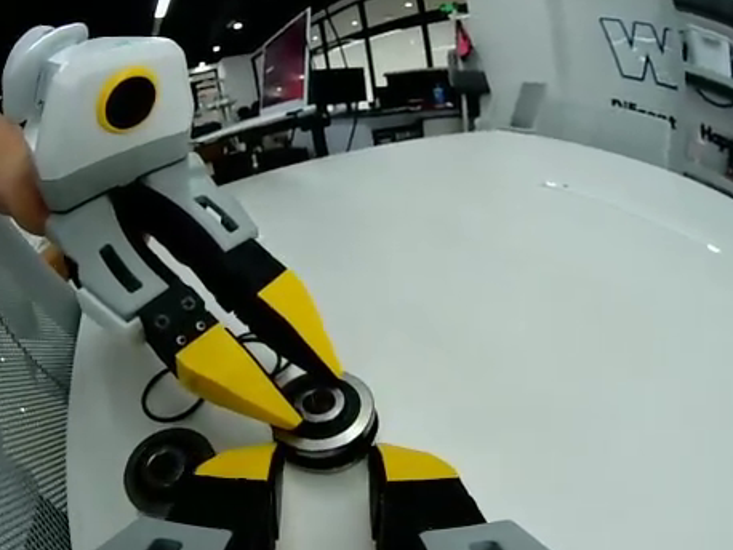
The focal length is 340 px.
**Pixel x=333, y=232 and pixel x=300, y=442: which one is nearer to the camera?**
pixel x=300, y=442

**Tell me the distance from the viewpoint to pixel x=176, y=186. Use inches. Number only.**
5.2

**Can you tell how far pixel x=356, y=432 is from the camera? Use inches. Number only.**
4.5

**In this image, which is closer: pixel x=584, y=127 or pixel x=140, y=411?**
pixel x=140, y=411

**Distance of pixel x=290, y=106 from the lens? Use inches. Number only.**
27.8

